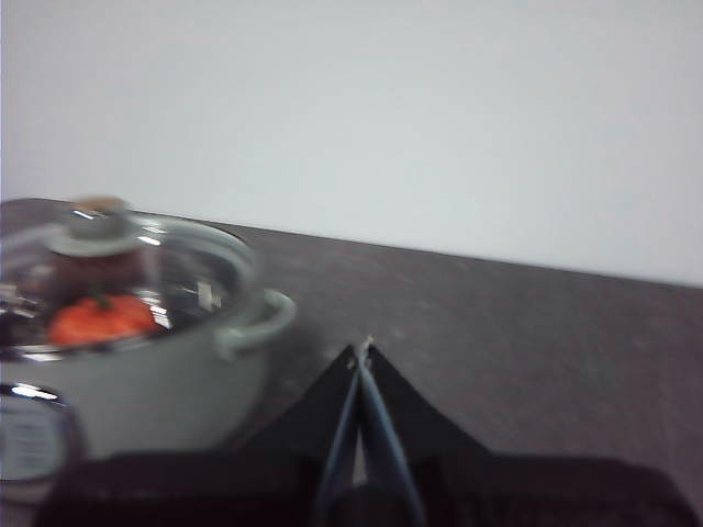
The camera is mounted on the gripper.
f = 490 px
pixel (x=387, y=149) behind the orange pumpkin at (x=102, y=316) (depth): 39 cm
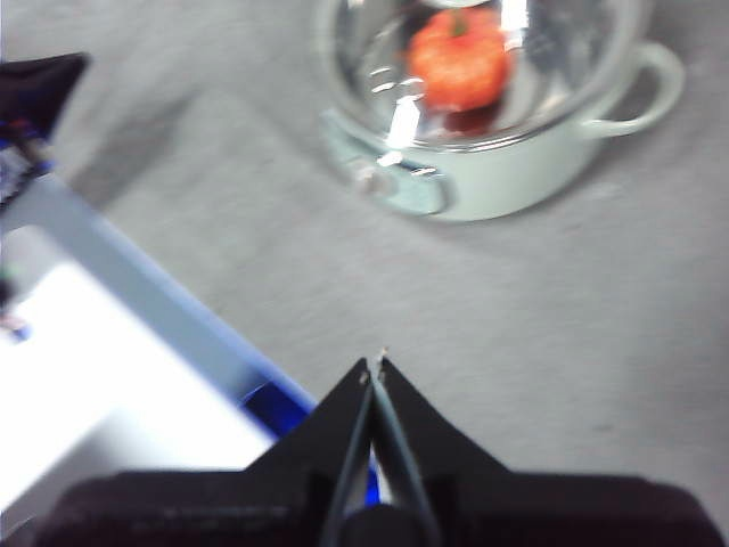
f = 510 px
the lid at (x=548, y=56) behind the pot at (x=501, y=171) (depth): 11 cm
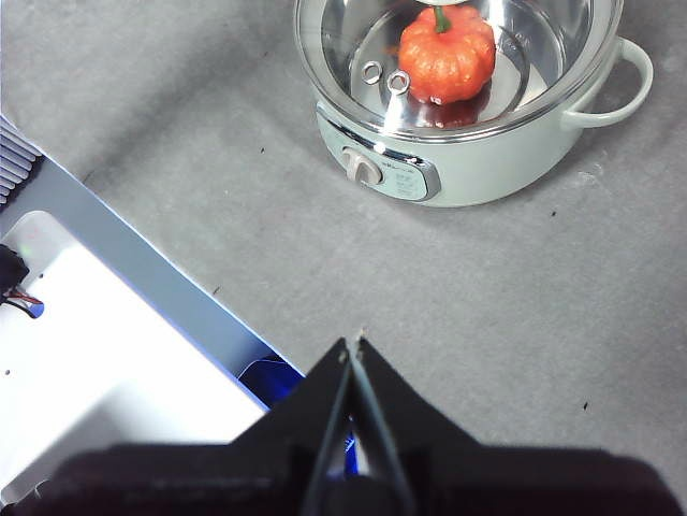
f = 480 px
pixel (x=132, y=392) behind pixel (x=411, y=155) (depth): 10 cm
